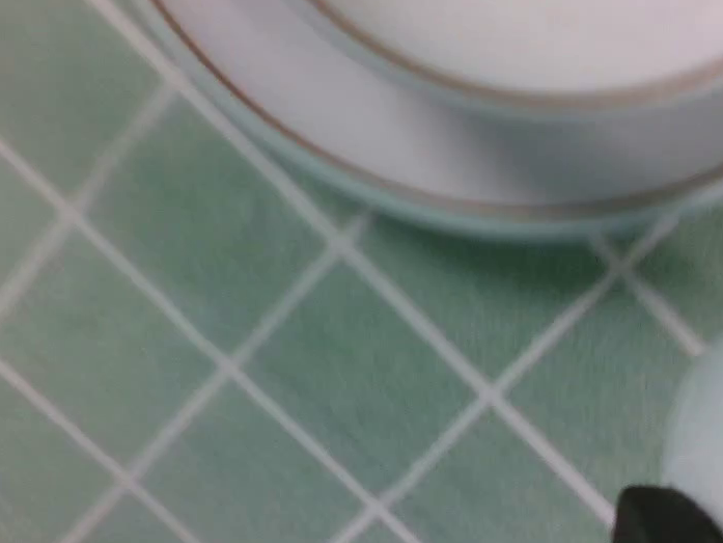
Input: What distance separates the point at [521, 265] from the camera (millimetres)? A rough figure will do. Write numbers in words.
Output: Two hundred seven millimetres.
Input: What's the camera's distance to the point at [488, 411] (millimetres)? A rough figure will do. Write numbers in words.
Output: Two hundred sixteen millimetres.
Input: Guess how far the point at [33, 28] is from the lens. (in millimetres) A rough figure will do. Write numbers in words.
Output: Two hundred two millimetres.
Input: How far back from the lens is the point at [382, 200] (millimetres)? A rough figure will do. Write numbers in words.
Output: One hundred eighty-six millimetres.
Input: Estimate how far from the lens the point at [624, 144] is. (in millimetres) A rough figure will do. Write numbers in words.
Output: One hundred eighty-two millimetres.
